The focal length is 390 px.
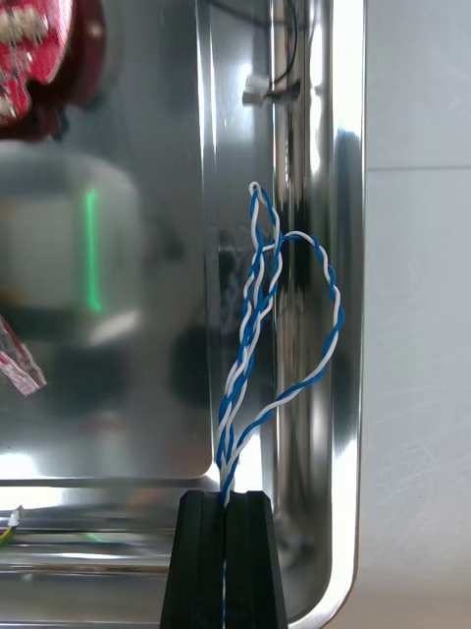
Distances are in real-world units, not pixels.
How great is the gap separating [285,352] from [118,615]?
0.431 feet

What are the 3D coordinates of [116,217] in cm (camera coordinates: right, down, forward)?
(-4.7, -4.1, 16.4)

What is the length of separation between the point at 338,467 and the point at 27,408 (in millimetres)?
139

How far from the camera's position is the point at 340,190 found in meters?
0.13

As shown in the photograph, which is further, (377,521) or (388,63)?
(377,521)

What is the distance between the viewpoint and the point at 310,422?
0.15 metres

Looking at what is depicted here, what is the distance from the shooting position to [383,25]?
151 mm

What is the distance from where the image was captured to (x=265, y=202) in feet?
0.53

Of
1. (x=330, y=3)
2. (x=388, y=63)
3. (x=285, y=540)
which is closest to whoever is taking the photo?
(x=330, y=3)

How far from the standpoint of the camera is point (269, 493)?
17.8 centimetres

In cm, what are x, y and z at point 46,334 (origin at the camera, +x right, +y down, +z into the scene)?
(-8.1, 0.9, 17.3)

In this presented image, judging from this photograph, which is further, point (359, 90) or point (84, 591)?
point (84, 591)

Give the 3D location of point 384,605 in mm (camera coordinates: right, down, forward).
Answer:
(76, 142, 186)

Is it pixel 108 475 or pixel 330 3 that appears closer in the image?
pixel 330 3

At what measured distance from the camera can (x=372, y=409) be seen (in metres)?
0.17

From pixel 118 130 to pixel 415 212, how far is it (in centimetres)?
12.8

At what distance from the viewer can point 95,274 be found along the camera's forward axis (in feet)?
0.55

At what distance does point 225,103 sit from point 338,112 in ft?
0.17

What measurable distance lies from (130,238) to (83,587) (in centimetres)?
15.5

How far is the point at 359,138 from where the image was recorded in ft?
0.42

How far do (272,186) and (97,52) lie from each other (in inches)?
3.52

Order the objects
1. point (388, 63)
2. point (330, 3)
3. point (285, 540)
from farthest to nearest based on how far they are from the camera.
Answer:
point (285, 540) > point (388, 63) > point (330, 3)

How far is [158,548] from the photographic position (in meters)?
0.18
